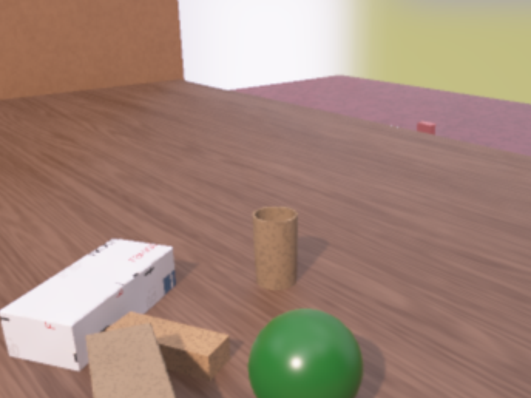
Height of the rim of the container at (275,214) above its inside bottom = 48 mm
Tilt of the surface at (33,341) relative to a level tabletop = 90°
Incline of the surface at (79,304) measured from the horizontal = 1°
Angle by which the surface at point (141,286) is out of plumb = 0°
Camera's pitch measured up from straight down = 71°
